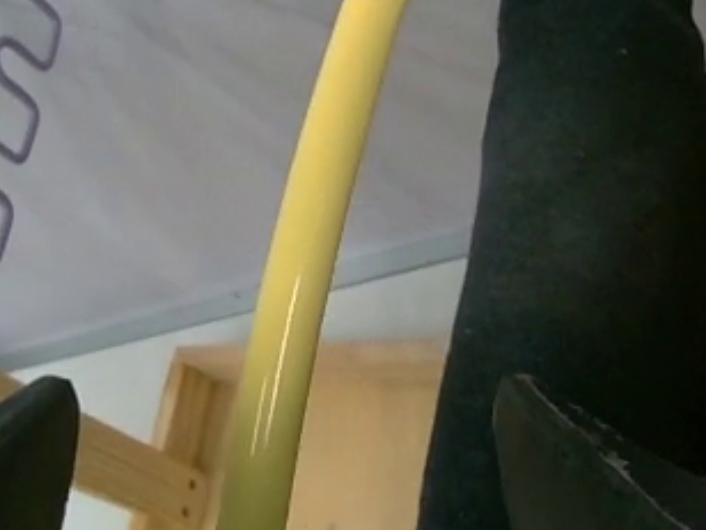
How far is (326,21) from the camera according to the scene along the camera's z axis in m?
0.539

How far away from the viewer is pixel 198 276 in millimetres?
792

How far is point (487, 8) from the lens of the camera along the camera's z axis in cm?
53.2

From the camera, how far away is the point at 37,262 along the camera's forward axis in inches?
30.10

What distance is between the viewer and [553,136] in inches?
9.01

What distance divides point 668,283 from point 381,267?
20.93 inches

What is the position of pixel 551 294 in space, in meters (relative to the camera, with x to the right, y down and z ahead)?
(0.045, 0.007, 0.209)

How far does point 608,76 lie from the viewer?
0.234m

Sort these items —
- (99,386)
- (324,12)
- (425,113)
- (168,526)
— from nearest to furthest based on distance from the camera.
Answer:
(324,12)
(425,113)
(168,526)
(99,386)

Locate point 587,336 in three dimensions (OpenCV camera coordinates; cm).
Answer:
(5.3, 1.6, 20.5)

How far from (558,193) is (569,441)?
0.117m

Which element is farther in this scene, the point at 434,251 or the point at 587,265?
the point at 434,251

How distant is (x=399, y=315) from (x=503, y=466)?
22.35 inches

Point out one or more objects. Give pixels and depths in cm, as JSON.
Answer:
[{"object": "trousers", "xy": [606, 283], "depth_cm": 21.1}]

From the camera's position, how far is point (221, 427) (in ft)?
2.376

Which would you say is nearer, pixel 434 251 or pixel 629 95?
pixel 629 95

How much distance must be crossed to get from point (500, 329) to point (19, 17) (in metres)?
0.425

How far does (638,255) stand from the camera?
0.706 ft
